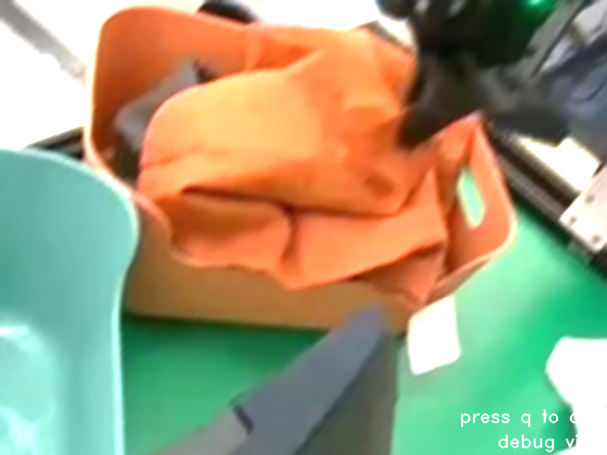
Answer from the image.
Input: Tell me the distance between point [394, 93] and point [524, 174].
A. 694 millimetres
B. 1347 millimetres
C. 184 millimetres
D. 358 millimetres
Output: D
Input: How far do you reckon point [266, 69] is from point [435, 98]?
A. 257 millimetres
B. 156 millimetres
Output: B
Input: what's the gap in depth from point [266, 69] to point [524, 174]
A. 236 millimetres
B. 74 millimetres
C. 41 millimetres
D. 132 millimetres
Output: A
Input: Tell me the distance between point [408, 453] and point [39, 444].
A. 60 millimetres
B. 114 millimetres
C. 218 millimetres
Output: C
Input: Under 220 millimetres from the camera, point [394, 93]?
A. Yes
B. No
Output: B
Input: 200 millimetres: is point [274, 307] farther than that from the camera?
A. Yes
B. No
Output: A
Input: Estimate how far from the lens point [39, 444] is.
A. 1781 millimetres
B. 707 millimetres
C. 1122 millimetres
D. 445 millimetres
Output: D
